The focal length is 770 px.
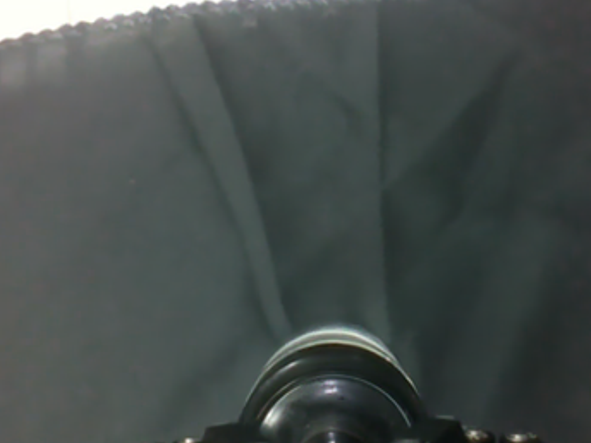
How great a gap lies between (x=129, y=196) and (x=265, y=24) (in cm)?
10.1

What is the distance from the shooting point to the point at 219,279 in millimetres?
356

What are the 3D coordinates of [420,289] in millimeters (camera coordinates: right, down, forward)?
(57, 31, 352)

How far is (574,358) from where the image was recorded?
0.347 meters

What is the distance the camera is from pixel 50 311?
35.9 centimetres

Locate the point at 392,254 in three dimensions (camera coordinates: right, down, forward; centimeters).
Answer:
(4.5, 1.5, 35.3)

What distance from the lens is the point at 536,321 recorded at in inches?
13.73

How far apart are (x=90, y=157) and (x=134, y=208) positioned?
0.102ft

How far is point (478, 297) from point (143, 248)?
6.08 inches

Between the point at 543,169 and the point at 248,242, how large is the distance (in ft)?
0.461

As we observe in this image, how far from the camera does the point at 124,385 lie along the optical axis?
0.356 meters

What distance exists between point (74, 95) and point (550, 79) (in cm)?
21.9

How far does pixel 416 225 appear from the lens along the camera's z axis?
1.160ft

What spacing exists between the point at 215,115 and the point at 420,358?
0.476 feet

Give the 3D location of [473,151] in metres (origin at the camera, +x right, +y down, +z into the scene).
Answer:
(0.082, -0.032, 0.354)

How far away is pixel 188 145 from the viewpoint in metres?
0.359

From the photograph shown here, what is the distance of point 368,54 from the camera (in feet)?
1.175

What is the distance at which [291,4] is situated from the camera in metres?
0.361
